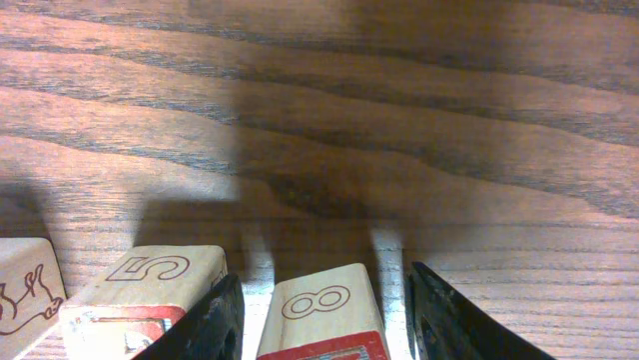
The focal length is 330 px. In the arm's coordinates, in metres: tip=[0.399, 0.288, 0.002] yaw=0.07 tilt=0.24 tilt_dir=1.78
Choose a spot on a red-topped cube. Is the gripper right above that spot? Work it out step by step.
Red-topped cube: pixel (319, 315)
Spot straight below the gripper: (315, 297)
Gap right in the picture ≈ 0.001 m
Gap up in the picture ≈ 0.005 m (as if seen from straight overhead; perspective puts the point's pixel below the landing spot)
Picture right, in the arm's axes = (cos(yaw), sin(yaw)) = (cos(0.07), sin(0.07)) = (0.998, 0.070)
Picture up, in the arm's axes = (-sin(yaw), cos(yaw)) = (-0.070, 0.998)
Move = gap right * picture right + gap up * picture up = 0.001 * (0.998, 0.070) + 0.005 * (-0.070, 0.998) = (0.001, 0.005) m
New position = tip + move = (0.399, 0.288) + (0.001, 0.005) = (0.400, 0.293) m
Length of the move = sqrt(0.001^2 + 0.005^2) = 0.005 m
Lined up (within 0.02 m)? 0.005 < 0.02, so yes
